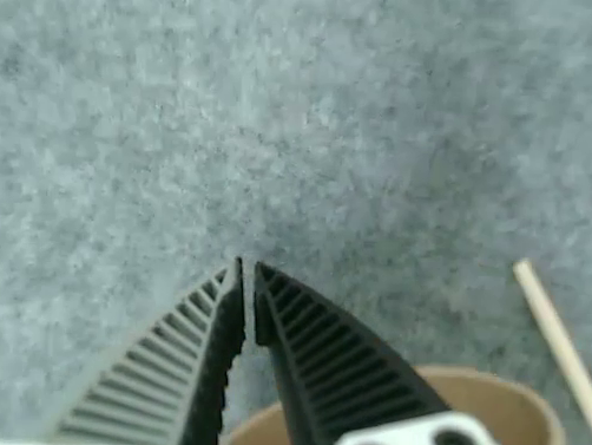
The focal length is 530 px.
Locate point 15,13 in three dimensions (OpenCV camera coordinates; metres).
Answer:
(-0.083, -0.062, 0.158)

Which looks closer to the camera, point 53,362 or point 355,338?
point 355,338

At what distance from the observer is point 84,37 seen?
0.159 meters

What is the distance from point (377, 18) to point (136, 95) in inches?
3.15

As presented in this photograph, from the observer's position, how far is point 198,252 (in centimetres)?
14.5

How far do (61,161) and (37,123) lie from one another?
1.4 centimetres

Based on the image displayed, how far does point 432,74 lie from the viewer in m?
0.170

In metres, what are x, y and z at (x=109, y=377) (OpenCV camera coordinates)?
(-0.032, 0.026, 0.092)

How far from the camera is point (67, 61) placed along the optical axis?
157 mm

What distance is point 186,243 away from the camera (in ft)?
0.477

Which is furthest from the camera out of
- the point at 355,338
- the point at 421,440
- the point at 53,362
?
the point at 53,362

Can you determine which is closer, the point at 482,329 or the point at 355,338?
the point at 355,338

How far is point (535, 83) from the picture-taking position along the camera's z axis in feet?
0.570

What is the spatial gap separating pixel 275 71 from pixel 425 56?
4.9 centimetres

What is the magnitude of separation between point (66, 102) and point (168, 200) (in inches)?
1.68

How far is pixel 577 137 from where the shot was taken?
17.3 cm

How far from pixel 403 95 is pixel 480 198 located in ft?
0.133

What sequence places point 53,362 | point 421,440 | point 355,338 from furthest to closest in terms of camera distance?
point 53,362, point 355,338, point 421,440

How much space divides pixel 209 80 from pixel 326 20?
42mm

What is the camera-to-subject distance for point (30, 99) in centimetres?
15.4

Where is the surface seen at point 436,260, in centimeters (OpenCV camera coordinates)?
(4.2, 1.1, 15.8)

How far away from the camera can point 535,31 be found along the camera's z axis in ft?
0.579

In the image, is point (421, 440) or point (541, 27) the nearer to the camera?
point (421, 440)
